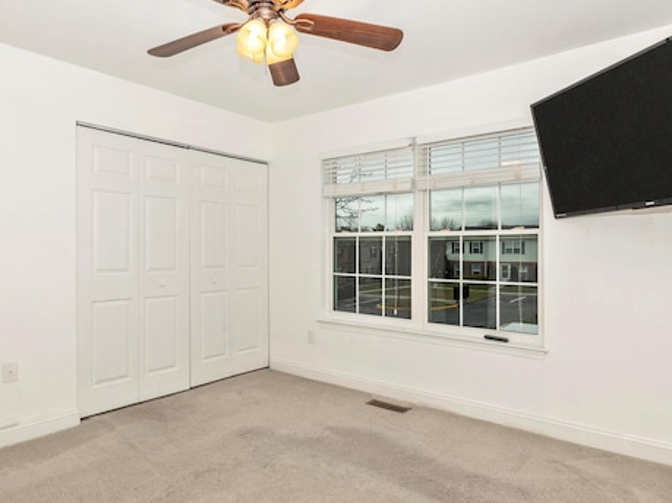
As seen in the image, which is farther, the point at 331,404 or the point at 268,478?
the point at 331,404

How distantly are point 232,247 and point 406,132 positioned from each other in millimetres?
1919

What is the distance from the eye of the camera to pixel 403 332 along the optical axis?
3.83m

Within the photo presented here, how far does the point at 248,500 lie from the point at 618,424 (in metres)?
2.29

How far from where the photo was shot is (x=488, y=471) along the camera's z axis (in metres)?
2.56

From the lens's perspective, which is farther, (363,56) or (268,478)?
(363,56)

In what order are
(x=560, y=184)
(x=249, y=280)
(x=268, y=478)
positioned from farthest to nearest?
(x=249, y=280) → (x=560, y=184) → (x=268, y=478)

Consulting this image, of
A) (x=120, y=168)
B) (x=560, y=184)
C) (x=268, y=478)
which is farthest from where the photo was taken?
(x=120, y=168)

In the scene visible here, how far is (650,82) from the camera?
2.16 metres

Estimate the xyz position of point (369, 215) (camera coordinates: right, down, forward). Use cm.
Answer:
(30, -32, 423)

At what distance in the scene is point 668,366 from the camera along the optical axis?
2.74m

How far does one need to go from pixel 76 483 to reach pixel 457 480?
203 cm

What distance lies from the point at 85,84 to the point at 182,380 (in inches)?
96.7

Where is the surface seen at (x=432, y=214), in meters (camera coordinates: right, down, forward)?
(0.78, -0.30, 3.81)

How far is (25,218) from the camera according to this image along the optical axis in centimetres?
295

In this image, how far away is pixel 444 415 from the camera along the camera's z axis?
343 cm

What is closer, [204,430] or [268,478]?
[268,478]

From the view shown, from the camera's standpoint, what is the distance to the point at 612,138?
2447 mm

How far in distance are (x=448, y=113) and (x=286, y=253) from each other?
6.65 ft

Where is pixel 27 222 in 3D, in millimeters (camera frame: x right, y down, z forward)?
(-2035, -184, 2954)

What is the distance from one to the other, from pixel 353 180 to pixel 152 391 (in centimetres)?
252

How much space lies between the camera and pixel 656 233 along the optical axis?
110 inches

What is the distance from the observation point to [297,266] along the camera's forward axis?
14.9 ft
